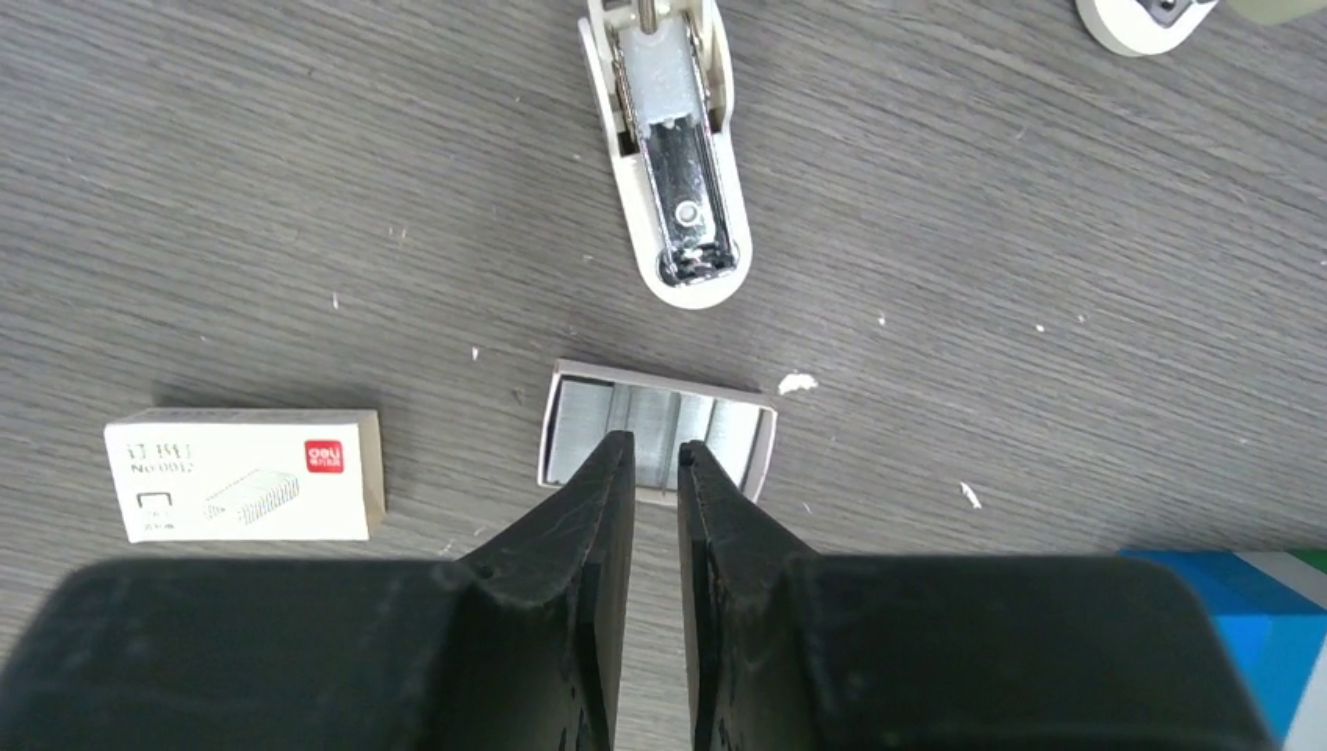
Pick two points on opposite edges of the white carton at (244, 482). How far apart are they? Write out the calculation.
Real size ≈ 3.1 cm
Edges: (244, 411), (245, 539)
Apparent size = √((245 − 244)² + (539 − 411)²) = 128 px
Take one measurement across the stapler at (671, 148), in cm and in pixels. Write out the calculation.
Real size ≈ 2.7 cm
Edges: (611, 162), (730, 136)
Apparent size = √((730 − 611)² + (162 − 136)²) = 122 px
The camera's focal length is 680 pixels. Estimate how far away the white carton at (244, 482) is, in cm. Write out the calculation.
Depth = focal length × real size / apparent size = 680 × 3.1 / 128 = 16.5 cm
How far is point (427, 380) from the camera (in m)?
0.17
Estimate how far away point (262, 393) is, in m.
0.17
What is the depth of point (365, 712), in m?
0.03
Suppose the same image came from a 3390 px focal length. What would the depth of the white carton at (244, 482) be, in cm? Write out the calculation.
Depth = focal length × real size / apparent size = 3390 × 3.1 / 128 = 82.1 cm
